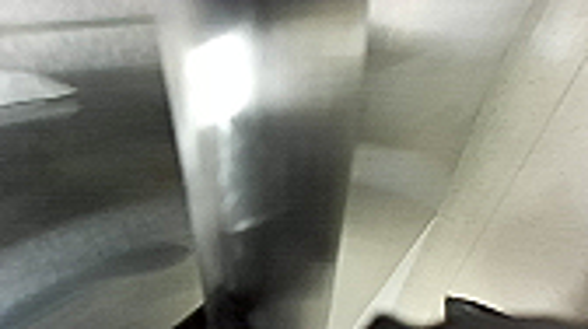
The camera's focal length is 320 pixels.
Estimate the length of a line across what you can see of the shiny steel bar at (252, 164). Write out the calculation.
True size ≈ 3.8 cm
Opposite edges: (183, 164), (348, 164)
Apparent size = 348 − 183 = 165 px
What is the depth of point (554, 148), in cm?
65.2
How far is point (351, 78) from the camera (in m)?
0.068
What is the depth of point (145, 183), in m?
0.136
